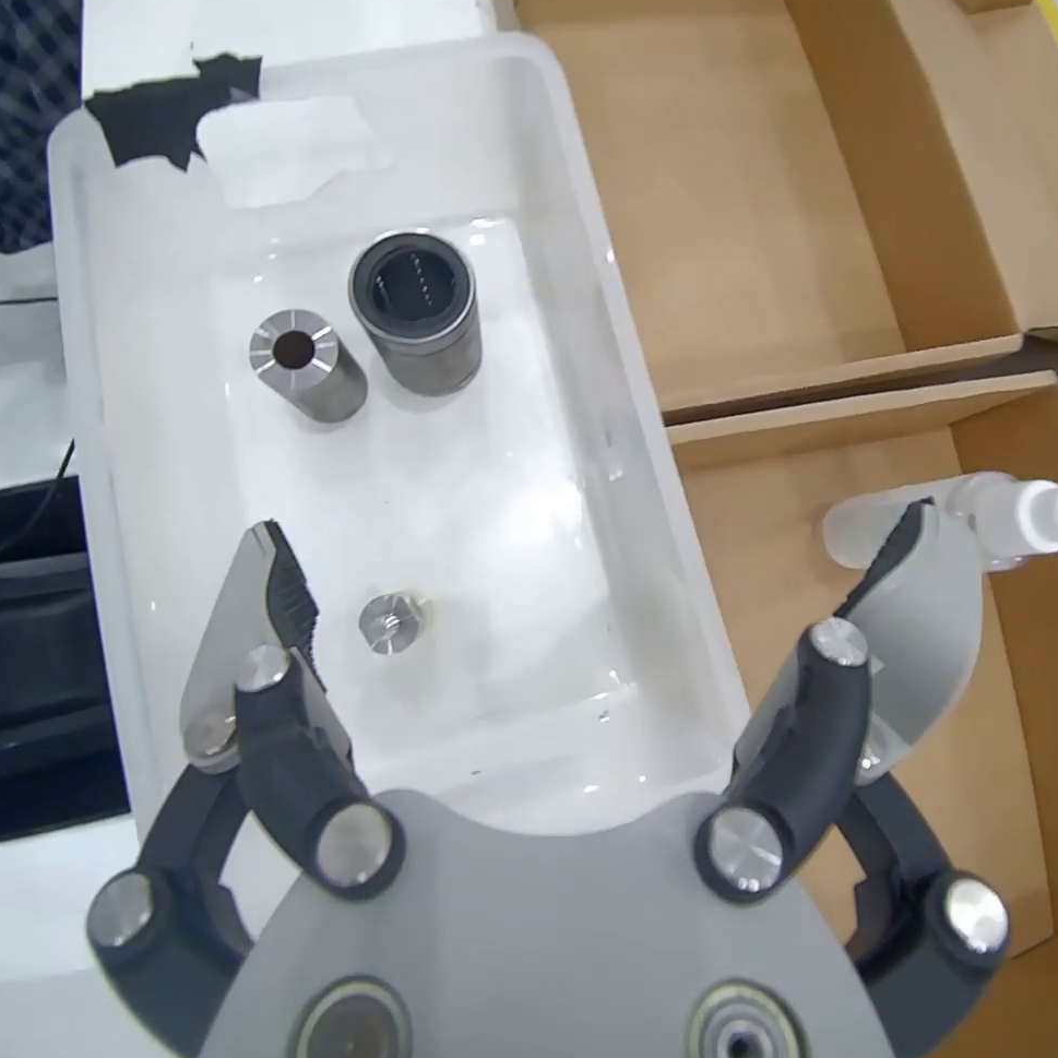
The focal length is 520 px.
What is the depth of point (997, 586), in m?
0.290
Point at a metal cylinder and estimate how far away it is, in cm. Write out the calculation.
Pixel: (409, 290)
Edges: (373, 342), (474, 282)
Apparent span = √((474 - 373)² + (342 - 282)²) = 117 px
Physical span ≈ 4.8 cm
Depth = focal length · physical span / apparent span = 520 · 4.8 / 117 = 21.3 cm
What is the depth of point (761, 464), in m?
0.289
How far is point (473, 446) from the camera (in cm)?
27.8
